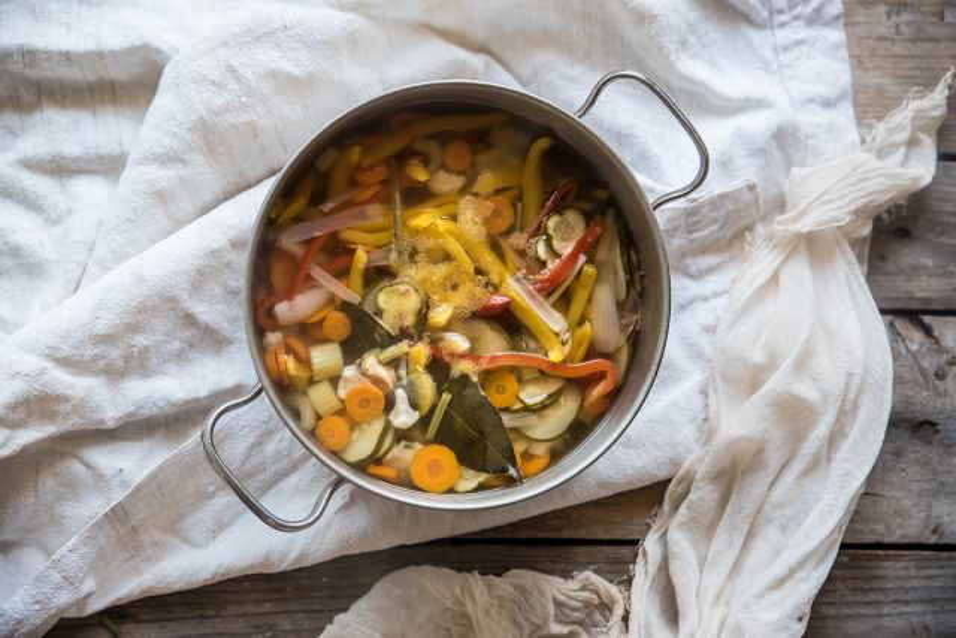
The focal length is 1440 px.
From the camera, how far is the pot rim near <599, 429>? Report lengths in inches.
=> 32.9 in
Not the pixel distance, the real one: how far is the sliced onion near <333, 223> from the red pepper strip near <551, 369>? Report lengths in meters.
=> 0.152 m
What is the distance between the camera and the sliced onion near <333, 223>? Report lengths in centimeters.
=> 82.9 cm
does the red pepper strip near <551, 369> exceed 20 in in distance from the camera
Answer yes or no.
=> Yes
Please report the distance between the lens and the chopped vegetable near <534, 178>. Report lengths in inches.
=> 33.4 in
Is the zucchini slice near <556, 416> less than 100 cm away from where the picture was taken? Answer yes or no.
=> Yes
